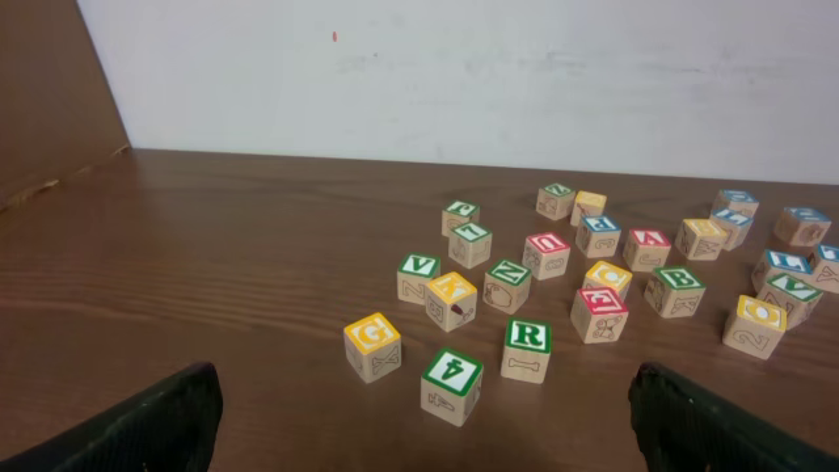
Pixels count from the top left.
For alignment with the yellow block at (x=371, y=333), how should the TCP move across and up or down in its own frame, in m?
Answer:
left: 0.034 meters; down: 0.116 meters
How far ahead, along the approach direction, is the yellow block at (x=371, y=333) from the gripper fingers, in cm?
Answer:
16.2 centimeters
